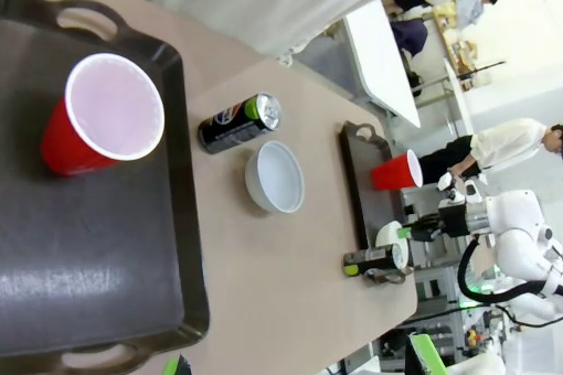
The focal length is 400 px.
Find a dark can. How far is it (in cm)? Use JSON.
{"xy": [255, 116], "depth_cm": 48.0}
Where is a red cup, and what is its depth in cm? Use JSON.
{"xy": [106, 121], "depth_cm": 36.7}
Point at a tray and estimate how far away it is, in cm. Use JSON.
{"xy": [78, 263], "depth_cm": 36.0}
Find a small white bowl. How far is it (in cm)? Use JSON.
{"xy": [273, 171], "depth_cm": 63.2}
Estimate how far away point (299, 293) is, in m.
0.655
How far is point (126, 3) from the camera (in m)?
0.474
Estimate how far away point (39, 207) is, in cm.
33.6
